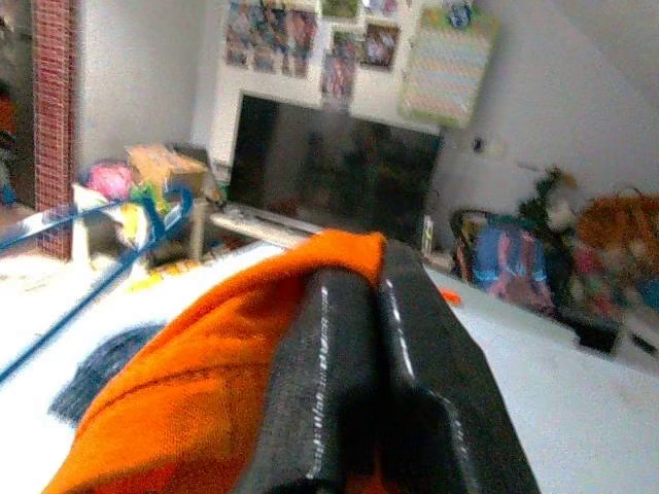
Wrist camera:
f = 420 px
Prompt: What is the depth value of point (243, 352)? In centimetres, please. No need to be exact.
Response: 8 cm

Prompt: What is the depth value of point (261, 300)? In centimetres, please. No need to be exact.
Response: 9 cm

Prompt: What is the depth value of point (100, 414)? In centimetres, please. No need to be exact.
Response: 8 cm

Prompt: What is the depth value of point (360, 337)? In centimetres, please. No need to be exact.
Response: 6 cm

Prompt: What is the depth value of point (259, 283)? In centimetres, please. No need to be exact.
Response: 9 cm

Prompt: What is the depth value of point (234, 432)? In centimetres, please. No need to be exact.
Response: 7 cm

